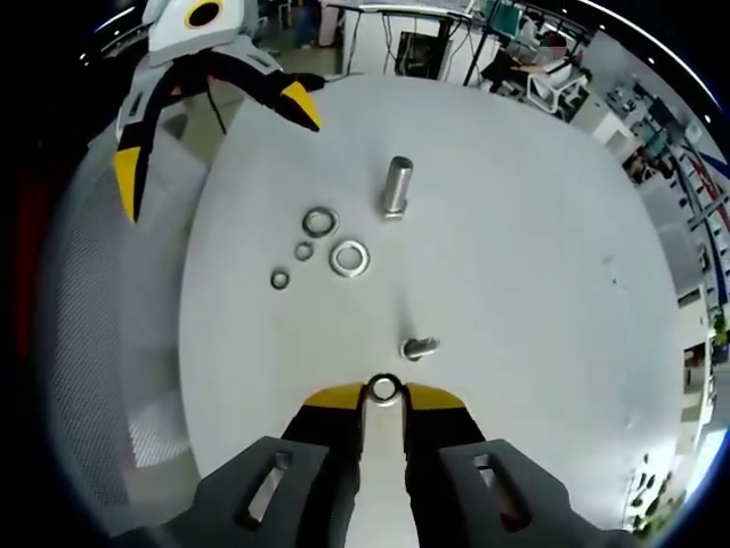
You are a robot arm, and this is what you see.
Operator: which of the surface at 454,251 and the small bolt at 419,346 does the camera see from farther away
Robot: The surface at 454,251.
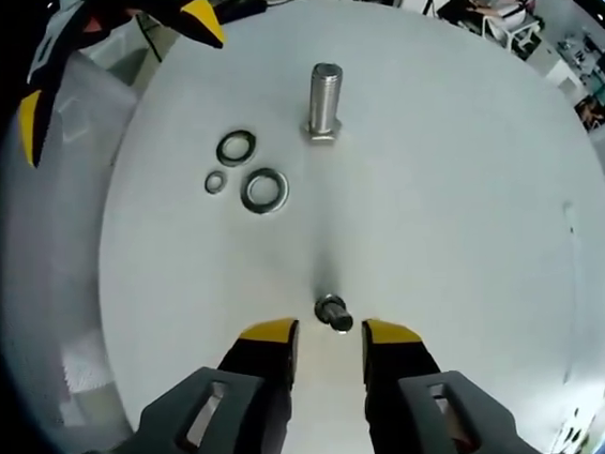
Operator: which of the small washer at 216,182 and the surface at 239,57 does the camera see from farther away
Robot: The surface at 239,57.
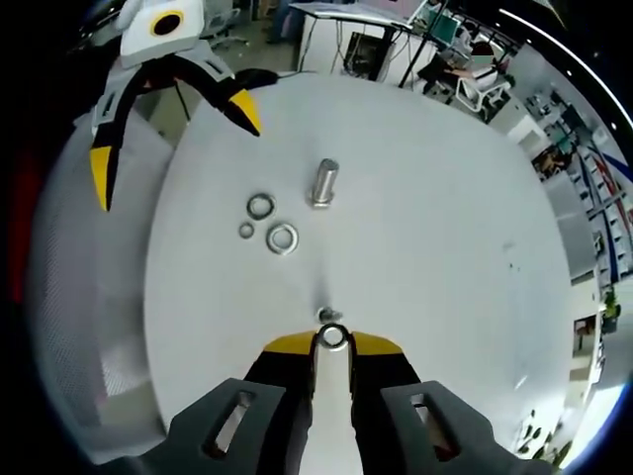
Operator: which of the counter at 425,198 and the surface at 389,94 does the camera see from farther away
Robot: The surface at 389,94.
